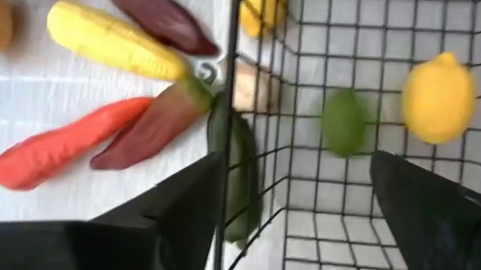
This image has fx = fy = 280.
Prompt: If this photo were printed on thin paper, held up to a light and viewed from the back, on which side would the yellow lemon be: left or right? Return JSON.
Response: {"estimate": "left"}

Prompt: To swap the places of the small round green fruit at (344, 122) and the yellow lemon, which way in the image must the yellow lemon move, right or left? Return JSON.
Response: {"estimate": "left"}

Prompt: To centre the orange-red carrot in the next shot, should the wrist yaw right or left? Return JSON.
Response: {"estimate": "left"}

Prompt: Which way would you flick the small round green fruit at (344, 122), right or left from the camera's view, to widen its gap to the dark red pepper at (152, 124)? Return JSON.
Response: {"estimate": "right"}

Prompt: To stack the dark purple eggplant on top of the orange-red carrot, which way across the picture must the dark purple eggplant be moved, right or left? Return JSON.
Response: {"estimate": "left"}

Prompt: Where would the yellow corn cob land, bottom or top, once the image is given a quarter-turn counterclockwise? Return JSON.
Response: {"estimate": "bottom"}

